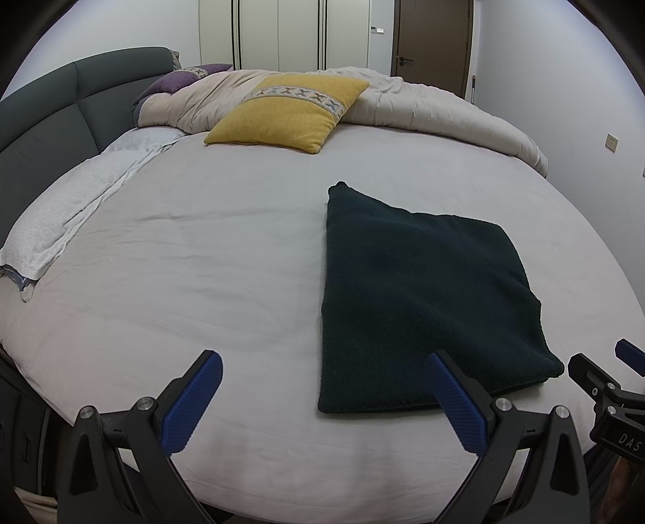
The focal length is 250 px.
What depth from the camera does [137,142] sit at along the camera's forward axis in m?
0.66

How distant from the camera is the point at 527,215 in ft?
1.23

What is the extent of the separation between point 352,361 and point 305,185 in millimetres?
327

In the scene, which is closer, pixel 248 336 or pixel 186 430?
pixel 186 430

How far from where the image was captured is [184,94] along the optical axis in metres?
0.68

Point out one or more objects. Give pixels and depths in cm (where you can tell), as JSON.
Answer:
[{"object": "round bed", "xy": [202, 282], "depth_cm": 25.6}, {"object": "grey headboard", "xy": [44, 117]}, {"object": "rumpled beige duvet", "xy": [435, 105], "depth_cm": 64.0}, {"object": "folded dark garment", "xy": [423, 306], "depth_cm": 19.0}, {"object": "white towel", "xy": [73, 210]}, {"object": "yellow pillow", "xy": [290, 113], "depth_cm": 53.8}]

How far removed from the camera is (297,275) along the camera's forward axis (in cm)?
26.1

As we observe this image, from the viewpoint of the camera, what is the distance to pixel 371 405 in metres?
0.15

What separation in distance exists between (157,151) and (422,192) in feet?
2.88

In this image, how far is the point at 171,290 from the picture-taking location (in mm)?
248

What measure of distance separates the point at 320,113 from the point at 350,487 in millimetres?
715

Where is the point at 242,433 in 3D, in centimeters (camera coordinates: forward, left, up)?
(15.0, 6.0, -11.8)

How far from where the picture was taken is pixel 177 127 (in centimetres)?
76.7

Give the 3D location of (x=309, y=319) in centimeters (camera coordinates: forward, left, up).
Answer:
(22.4, 1.2, -3.9)

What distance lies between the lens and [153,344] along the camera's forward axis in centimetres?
19.9

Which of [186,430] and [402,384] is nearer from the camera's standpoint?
[186,430]

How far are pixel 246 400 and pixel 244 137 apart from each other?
26.17 inches

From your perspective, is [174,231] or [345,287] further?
[174,231]
